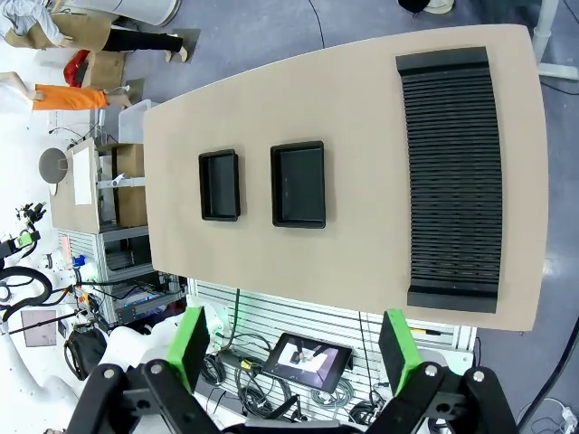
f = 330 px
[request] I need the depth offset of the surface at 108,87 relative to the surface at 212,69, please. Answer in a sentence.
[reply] The surface at 108,87 is farther by 2.0 ft.
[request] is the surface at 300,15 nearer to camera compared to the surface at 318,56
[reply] no
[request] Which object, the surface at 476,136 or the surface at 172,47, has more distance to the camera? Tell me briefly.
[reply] Probably the surface at 172,47.
